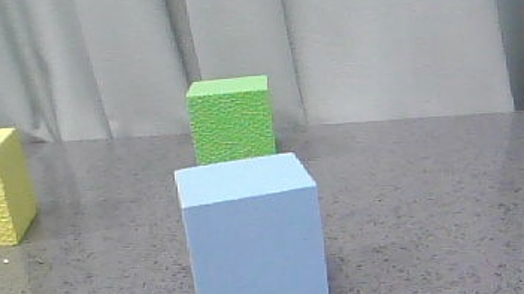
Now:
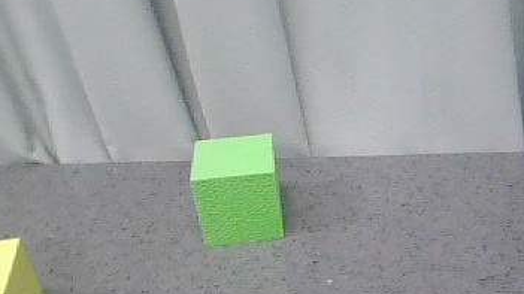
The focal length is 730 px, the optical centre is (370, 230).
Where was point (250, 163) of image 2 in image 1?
[245, 87]
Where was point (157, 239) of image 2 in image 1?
[152, 173]
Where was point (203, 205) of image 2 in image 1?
[198, 125]
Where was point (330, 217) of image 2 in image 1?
[324, 153]
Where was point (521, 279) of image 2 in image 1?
[513, 173]
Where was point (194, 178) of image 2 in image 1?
[190, 99]
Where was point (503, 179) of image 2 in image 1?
[493, 126]
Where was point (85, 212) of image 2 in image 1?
[84, 164]
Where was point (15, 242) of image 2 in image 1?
[11, 130]
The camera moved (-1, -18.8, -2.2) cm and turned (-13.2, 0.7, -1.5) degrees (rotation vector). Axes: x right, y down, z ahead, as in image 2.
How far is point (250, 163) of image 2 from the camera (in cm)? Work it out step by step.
Match in image 1: (245, 87)
Lens distortion: small
With the camera's turn undone = (245, 87) rotated by (13.2, -0.7, 1.5) degrees = (232, -104)
Shift in y = -104 - 163 = -267 px
Pixels from centre = -104 - 230 = -334 px
Depth = (focal length × move down - pixels from centre × move ahead) / shift = (730 × (-18.8) - (-334) × (-2.2)) / (-267) = (-13724 - 734.8) / (-267) = -14458.8 / (-267) = 54.2 cm
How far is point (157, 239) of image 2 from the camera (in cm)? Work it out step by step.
Match in image 1: (152, 173)
Lens distortion: small
With the camera's turn undone = (152, 173) rotated by (13.2, -0.7, 1.5) degrees = (136, -9)
Shift in y = -9 - 239 = -248 px
Pixels from centre = -9 - 230 = -239 px
Depth = (focal length × move down - pixels from centre × move ahead) / shift = (730 × (-18.8) - (-239) × (-2.2)) / (-248) = (-13724 - 525.8) / (-248) = -14249.8 / (-248) = 57.5 cm
